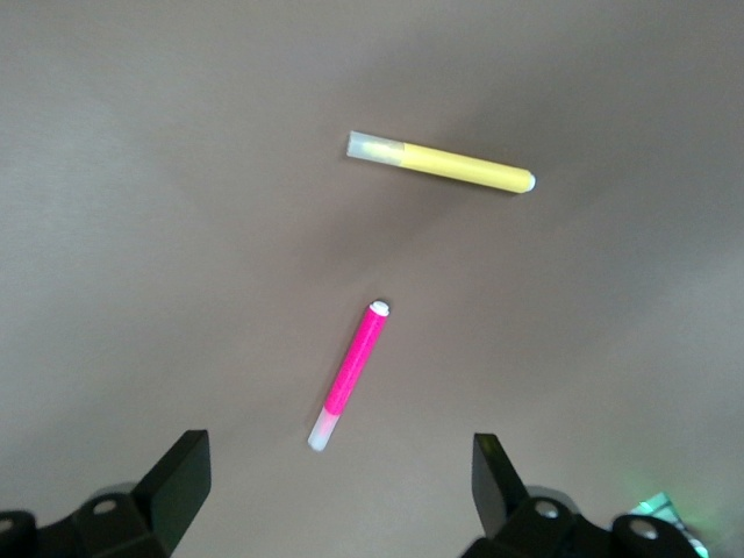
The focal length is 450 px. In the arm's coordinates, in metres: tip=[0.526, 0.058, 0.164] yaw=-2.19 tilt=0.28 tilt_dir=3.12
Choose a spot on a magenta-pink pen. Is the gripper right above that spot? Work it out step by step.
Magenta-pink pen: pixel (373, 322)
Spot straight below the gripper: (319, 284)
Offset right in the picture ≈ 0.039 m
Offset up in the picture ≈ -0.030 m
Picture right, in the arm's axes = (cos(yaw), sin(yaw)) = (cos(-2.19), sin(-2.19)) = (-0.580, -0.814)
Picture up, in the arm's axes = (-sin(yaw), cos(yaw)) = (0.814, -0.580)
Move = offset right * picture right + offset up * picture up = 0.039 * (-0.580, -0.814) + (-0.030) * (0.814, -0.580) = (-0.047, -0.014) m
Target = tip + move = (0.526, 0.058) + (-0.047, -0.014) = (0.479, 0.044) m
Distance to move = sqrt((-0.047)^2 + (-0.014)^2) = 0.049 m
Lined up (within 0.02 m)? 0.049 >= 0.02, so no
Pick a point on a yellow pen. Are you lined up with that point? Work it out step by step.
Yellow pen: pixel (424, 159)
Spot straight below the gripper: (319, 284)
Offset right in the picture ≈ 0.073 m
Offset up in the picture ≈ 0.087 m
Picture right, in the arm's axes = (cos(yaw), sin(yaw)) = (cos(-2.19), sin(-2.19)) = (-0.580, -0.814)
Picture up, in the arm's axes = (-sin(yaw), cos(yaw)) = (0.814, -0.580)
Move = offset right * picture right + offset up * picture up = 0.073 * (-0.580, -0.814) + 0.087 * (0.814, -0.580) = (0.028, -0.110) m
Target = tip + move = (0.526, 0.058) + (0.028, -0.110) = (0.554, -0.052) m
Distance to move = sqrt(0.028^2 + (-0.110)^2) = 0.114 m
Lined up (within 0.02 m)? 0.114 >= 0.02, so no
